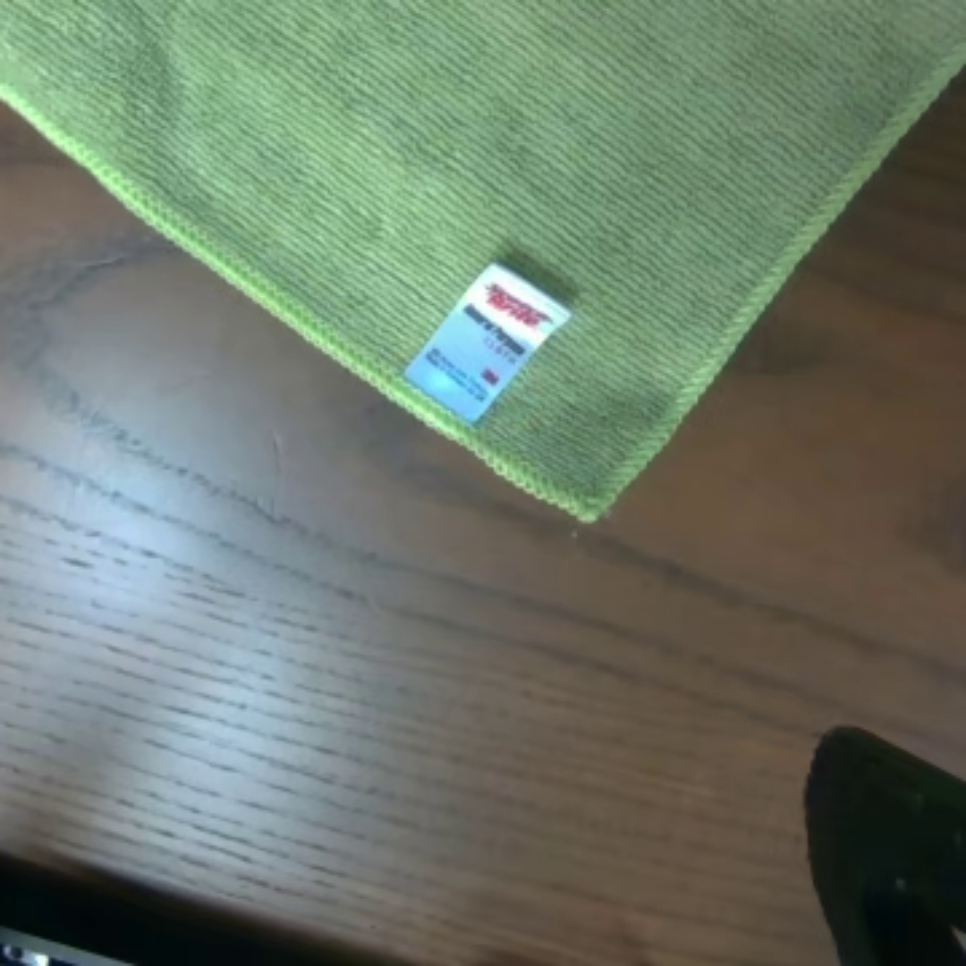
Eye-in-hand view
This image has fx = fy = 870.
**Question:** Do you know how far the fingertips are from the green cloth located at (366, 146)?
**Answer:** 153 millimeters

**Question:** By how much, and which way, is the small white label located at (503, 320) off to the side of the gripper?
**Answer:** Right 30 millimeters

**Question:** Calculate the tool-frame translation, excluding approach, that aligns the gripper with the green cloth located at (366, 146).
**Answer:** Left 2 millimeters and up 58 millimeters

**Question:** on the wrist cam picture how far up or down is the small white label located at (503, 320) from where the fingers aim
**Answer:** Up 20 millimeters

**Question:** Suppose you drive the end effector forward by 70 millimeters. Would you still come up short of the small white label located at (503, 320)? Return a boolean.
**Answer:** True

